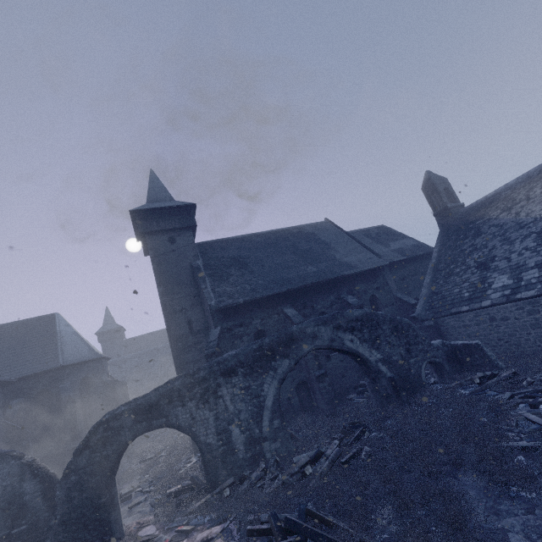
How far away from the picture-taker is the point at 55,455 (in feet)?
55.9

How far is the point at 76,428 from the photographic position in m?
17.3

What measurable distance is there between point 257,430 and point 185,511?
3.28 metres

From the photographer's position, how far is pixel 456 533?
4766mm

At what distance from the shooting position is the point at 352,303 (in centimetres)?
1716

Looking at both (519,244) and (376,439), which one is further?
(519,244)

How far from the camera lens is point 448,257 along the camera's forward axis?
18.3m

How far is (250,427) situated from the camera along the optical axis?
10.2 metres

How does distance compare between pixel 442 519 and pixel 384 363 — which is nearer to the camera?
pixel 442 519

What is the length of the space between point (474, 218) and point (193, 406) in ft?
66.3

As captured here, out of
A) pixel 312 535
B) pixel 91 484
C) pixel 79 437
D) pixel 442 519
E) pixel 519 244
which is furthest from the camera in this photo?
pixel 79 437

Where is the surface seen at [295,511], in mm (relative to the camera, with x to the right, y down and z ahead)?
(663, 6593, 7441)

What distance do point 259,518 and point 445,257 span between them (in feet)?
60.3

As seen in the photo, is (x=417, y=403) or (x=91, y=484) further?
(x=417, y=403)

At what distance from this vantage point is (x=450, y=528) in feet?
17.3

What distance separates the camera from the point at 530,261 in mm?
12875

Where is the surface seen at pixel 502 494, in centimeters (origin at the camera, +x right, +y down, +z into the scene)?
(483, 465, 565)

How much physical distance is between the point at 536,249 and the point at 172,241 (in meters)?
20.2

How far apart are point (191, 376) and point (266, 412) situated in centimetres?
320

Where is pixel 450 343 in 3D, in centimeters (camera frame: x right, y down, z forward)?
(886, 358, 1340)

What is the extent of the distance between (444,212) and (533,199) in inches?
229

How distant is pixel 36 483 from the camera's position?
916 cm

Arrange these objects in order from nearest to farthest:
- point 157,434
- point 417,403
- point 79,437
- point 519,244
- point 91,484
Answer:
point 91,484
point 417,403
point 519,244
point 79,437
point 157,434
